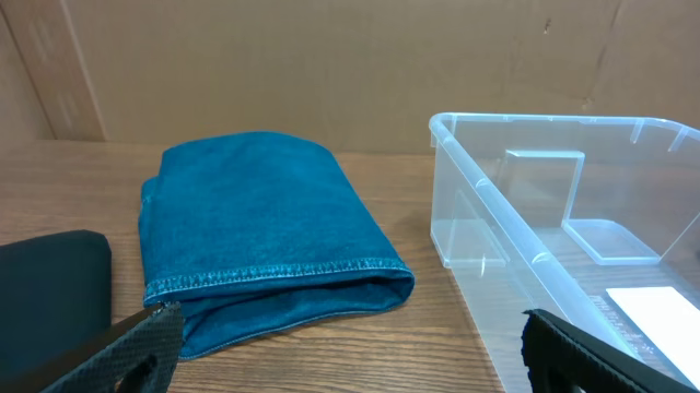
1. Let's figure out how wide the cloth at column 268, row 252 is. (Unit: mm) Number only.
205
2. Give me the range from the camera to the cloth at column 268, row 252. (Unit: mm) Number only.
284
